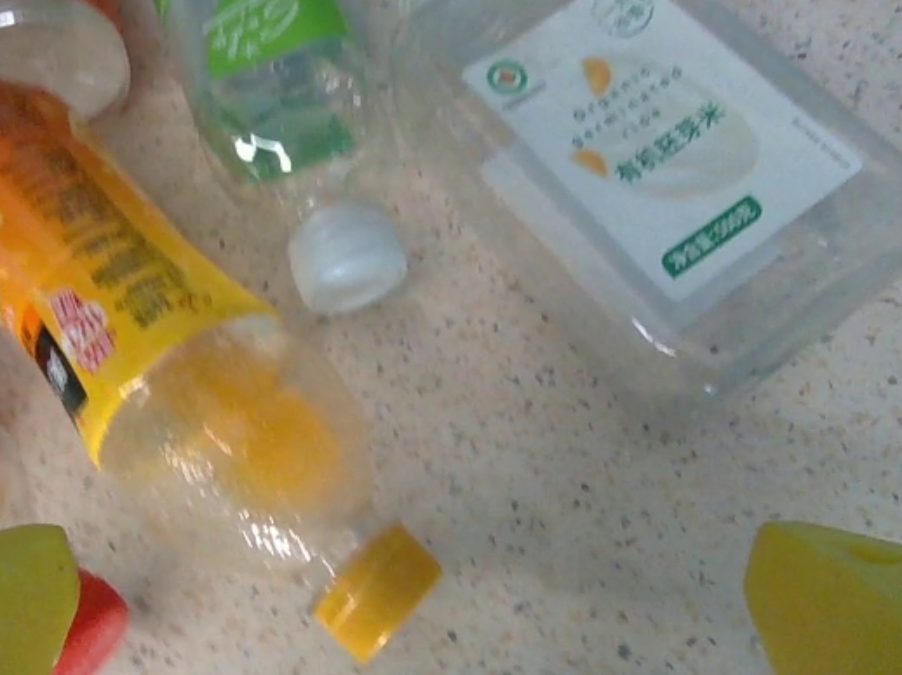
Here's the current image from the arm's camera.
Quick one: in the image, is the green-labelled bottle @ (256, 37) down or up from the orange bottle @ (152, 333)?
(A) down
(B) up
B
On screen, must the red cap @ (91, 637) move down or up to reach the green-labelled bottle @ (256, 37)?
(A) down
(B) up
B
State which side of the image the red cap @ (91, 637) should be moved toward to align with the gripper.
(A) left
(B) right
B
Judging by the photo, is the orange bottle @ (152, 333) more to the left or more to the right than the white cap @ (349, 254)?
(A) left
(B) right
A
Tell me: left or right, which way does the white label @ (657, 159) have to move in this photo to be in line with the gripper?
(A) left
(B) right
A
